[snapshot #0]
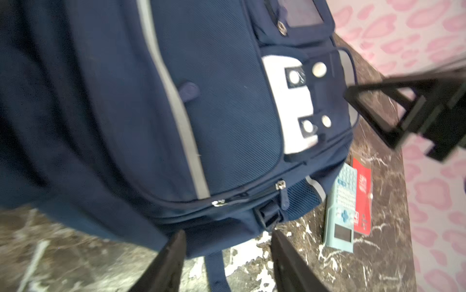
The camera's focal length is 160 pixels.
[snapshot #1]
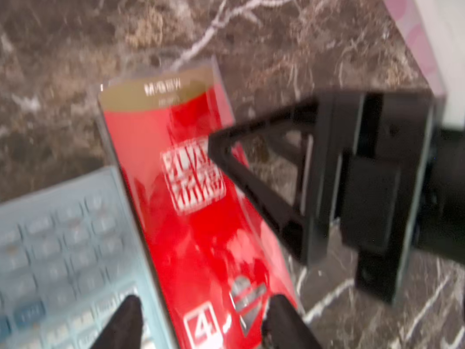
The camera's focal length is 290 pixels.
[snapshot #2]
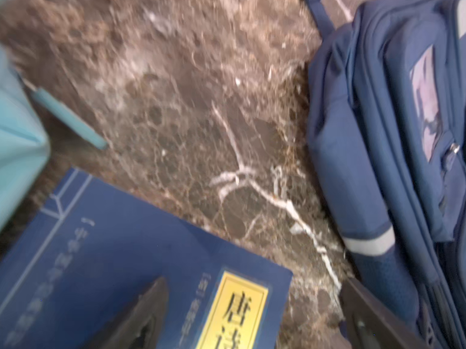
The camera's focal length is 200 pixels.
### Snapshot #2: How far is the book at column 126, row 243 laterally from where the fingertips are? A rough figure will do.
6 cm to the left, approximately.

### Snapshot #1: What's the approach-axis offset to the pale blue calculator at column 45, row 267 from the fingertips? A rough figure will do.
4 cm more.

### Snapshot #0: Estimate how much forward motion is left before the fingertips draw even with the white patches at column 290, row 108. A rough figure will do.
13 cm.

